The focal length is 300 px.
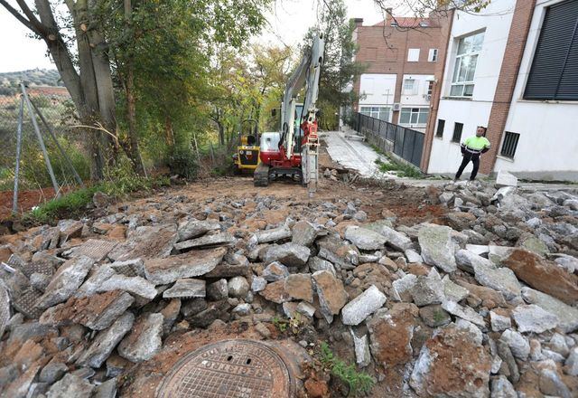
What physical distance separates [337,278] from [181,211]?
9.95 ft

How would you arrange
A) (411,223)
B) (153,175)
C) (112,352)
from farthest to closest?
(153,175) → (411,223) → (112,352)

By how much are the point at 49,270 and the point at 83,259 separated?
385 mm

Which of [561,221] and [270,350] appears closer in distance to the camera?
[270,350]

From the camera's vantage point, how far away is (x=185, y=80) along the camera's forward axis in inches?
335

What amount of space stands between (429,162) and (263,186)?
786cm

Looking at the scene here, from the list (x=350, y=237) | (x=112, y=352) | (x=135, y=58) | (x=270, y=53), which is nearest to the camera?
(x=112, y=352)

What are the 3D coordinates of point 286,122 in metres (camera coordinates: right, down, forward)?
(-0.06, -2.08, 8.20)

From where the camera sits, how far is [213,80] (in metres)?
10.6

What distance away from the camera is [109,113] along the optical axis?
7.21 meters

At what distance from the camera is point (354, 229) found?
3564 mm

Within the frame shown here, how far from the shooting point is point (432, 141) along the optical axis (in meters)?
12.5

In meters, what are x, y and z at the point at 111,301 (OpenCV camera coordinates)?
(-1.41, 0.81, 2.38)

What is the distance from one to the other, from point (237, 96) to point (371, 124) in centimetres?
1099

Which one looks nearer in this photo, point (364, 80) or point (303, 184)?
point (303, 184)

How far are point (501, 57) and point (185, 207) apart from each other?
9.78m

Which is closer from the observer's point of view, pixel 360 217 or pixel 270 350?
pixel 270 350

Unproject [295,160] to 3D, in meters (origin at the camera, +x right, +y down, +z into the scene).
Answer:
(0.19, -1.10, 8.64)

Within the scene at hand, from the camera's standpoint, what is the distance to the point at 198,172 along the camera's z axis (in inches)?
396

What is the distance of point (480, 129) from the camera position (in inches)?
288

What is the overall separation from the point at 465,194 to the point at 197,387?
15.7 feet

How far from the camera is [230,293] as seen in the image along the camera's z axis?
2.85 m

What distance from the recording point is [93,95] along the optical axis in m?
7.06
